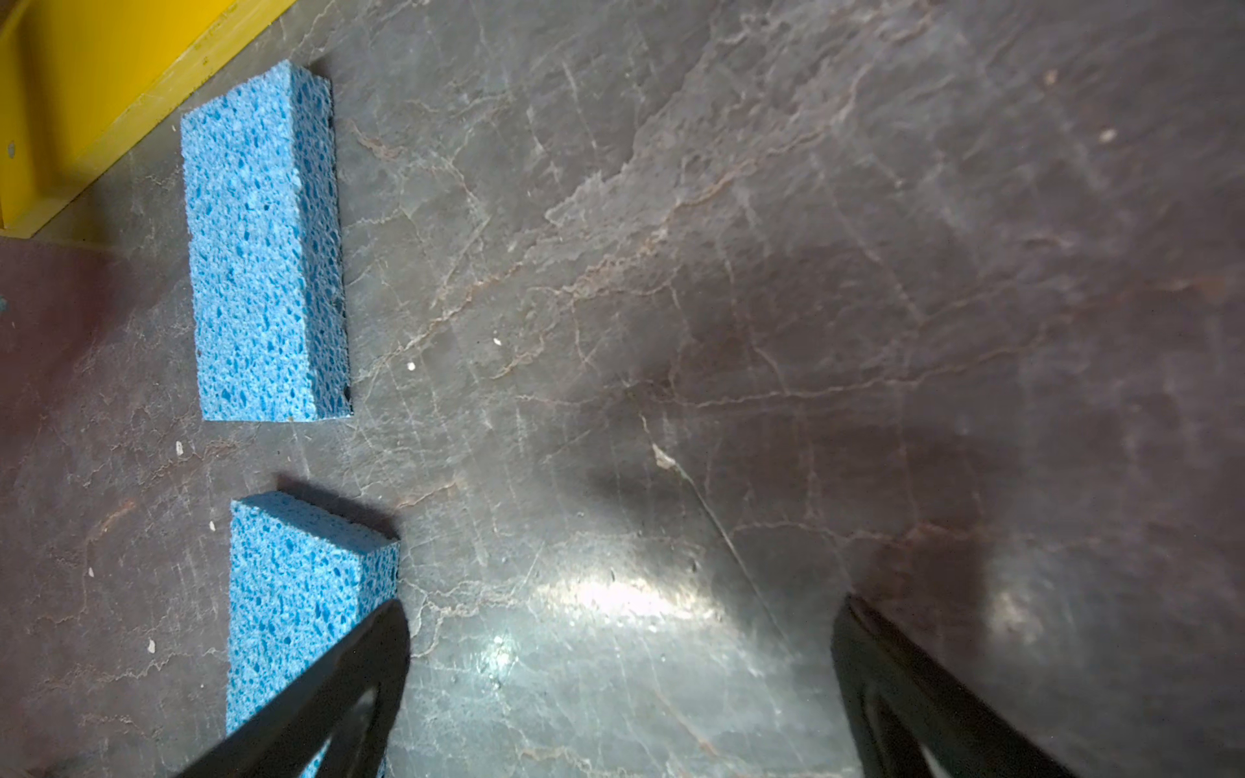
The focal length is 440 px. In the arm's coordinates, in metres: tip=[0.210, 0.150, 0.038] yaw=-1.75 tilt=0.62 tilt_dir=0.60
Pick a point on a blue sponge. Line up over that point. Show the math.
Blue sponge: at (257, 139)
Where the gripper would land: (655, 572)
Error right in the picture: about -0.148 m
Error up in the picture: about 0.131 m
Picture right, in the arm's axes = (cos(yaw), sin(yaw)) = (cos(-1.75), sin(-1.75)) = (-0.178, -0.984)
Picture up, in the arm's axes = (-sin(yaw), cos(yaw)) = (0.984, -0.178)
Move = error right * picture right + error up * picture up = -0.148 * (-0.178, -0.984) + 0.131 * (0.984, -0.178) = (0.155, 0.122) m
New position = tip + move = (0.210, 0.150) + (0.155, 0.122) = (0.365, 0.272) m
Length of the move = sqrt(0.155^2 + 0.122^2) = 0.197 m
Lined up already (within 0.02 m)? 0.197 >= 0.02, so no
